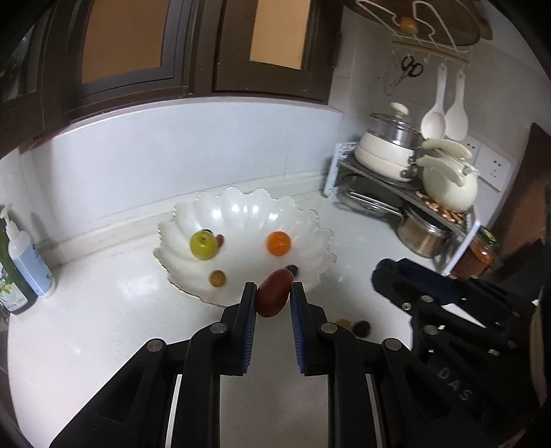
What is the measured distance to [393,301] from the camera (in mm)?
112

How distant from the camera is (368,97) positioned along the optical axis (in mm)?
514

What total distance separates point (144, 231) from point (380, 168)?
1.782 ft

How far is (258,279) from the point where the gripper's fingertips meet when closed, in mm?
212

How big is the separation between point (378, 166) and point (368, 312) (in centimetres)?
33.0

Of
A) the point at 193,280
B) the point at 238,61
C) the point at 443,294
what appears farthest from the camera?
the point at 238,61

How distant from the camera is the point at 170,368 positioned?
0.060 meters

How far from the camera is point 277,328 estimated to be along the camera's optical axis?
0.913ft

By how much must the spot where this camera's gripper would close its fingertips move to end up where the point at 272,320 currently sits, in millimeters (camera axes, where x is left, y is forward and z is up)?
(1, 156, -89)

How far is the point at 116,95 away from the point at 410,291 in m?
0.571

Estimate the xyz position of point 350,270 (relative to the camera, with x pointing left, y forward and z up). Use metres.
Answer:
(-0.148, 0.383, -0.070)

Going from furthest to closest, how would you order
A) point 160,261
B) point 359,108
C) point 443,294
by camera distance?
point 359,108 → point 160,261 → point 443,294

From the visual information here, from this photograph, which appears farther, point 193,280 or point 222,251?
point 222,251

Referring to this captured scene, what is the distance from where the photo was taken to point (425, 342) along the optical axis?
0.062 meters

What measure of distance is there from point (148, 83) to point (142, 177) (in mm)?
233

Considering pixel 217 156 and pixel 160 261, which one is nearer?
pixel 160 261

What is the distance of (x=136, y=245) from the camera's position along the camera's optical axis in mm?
361

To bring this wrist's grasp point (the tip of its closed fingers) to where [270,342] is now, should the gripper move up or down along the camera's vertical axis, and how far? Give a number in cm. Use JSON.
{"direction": "down", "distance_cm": 11.1}

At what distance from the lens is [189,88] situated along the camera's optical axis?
0.349 m

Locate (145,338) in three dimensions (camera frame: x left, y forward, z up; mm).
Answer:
(175, 227, -144)

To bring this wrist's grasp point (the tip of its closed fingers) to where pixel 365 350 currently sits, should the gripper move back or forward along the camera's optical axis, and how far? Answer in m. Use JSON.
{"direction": "back", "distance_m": 0.064}

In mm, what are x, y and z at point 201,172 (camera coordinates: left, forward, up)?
(146, 403, 126)

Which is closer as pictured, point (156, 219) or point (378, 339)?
point (378, 339)

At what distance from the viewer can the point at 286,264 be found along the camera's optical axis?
14.38 inches

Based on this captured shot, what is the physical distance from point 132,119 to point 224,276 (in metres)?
0.307

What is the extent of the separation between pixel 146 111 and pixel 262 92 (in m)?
0.279

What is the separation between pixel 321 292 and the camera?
33.7cm
